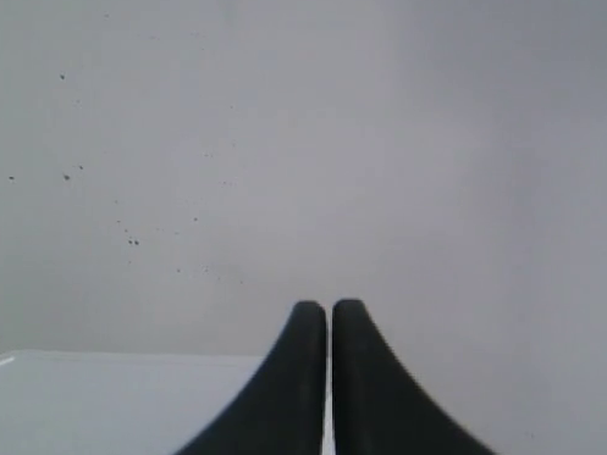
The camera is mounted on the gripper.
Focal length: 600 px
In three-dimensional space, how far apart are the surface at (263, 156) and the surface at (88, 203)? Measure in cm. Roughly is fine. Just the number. 23
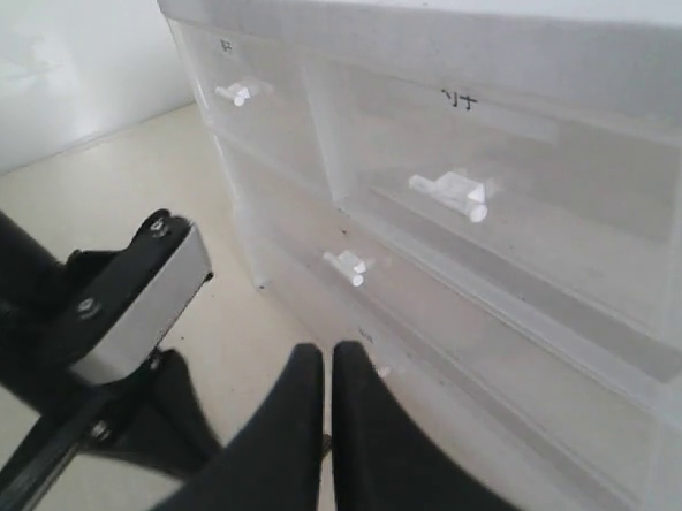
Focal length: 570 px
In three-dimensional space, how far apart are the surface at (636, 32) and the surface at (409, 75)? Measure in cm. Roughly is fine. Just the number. 7
